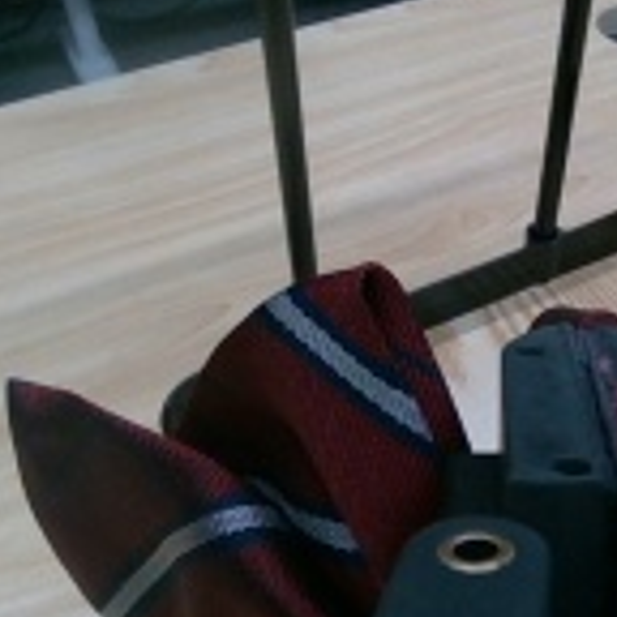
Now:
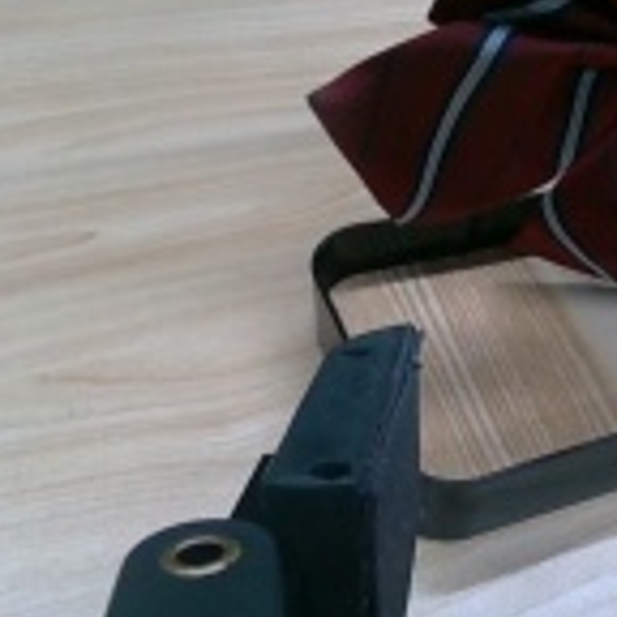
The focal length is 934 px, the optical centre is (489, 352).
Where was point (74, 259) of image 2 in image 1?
out of view
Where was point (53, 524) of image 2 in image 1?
out of view
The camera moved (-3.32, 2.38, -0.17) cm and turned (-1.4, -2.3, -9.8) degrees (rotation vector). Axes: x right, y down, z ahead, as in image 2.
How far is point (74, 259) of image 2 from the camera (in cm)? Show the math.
In image 1: out of view, so can't triangulate
Depth by eye ~ 30.2 cm
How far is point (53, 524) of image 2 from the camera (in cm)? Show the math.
In image 1: out of view, so can't triangulate
Depth by eye ~ 24.1 cm
